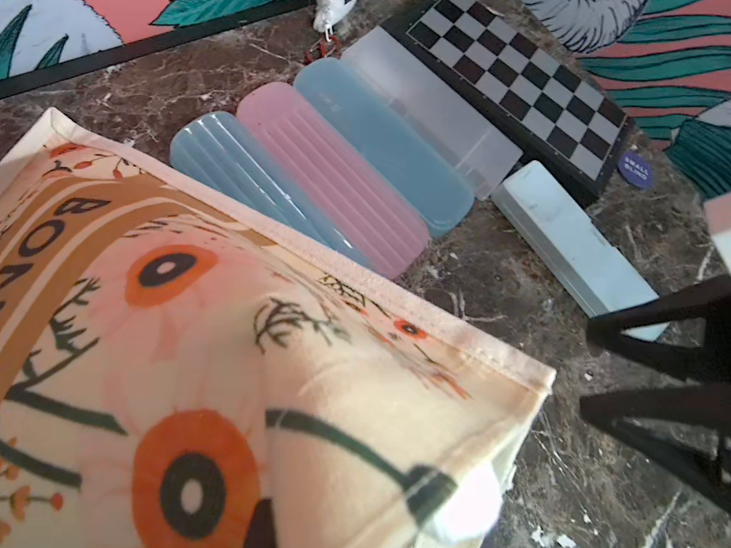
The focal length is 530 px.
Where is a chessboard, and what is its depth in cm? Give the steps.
Position in the image: (553, 111)
Endpoints: (429, 3), (613, 167)
Apparent size = √((613 − 429)² + (167 − 3)²) = 246 px
True size ≈ 27.8 cm
Depth = focal length × true size ÷ apparent size = 530 × 27.8 ÷ 246 = 59.9 cm
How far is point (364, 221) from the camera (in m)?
0.49
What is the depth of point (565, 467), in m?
0.45
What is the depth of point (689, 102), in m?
0.69
